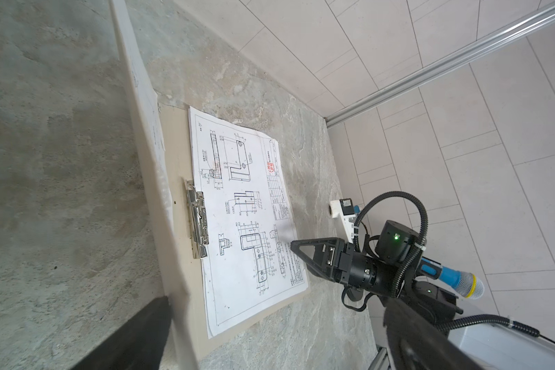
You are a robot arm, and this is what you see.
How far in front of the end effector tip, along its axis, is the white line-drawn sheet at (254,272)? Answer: Around 20.5 cm
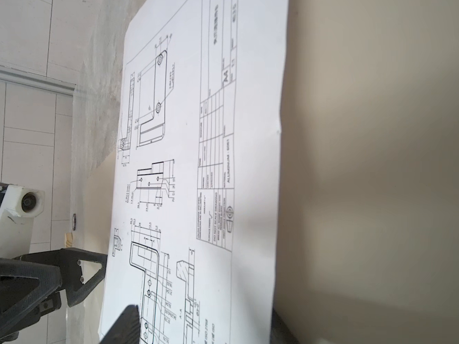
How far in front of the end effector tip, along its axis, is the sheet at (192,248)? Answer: Around 4.2 cm
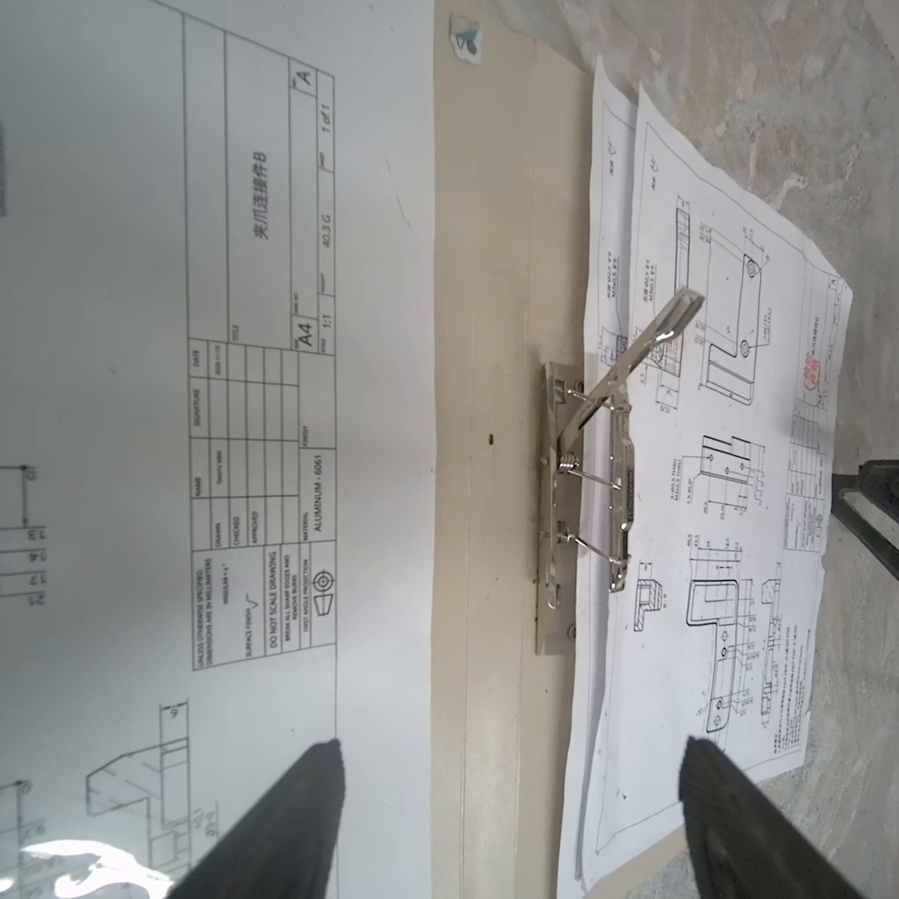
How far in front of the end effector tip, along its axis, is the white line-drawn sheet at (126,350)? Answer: Around 5.2 cm
